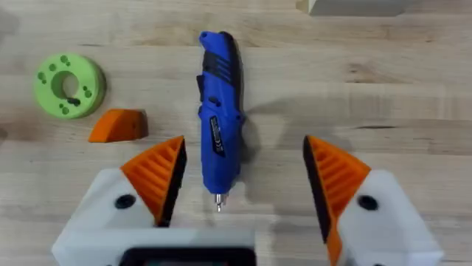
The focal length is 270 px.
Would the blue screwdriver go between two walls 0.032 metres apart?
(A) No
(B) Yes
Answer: A
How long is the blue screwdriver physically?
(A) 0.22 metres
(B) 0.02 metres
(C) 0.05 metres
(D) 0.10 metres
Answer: A
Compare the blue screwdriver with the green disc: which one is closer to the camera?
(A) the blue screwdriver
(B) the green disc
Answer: A
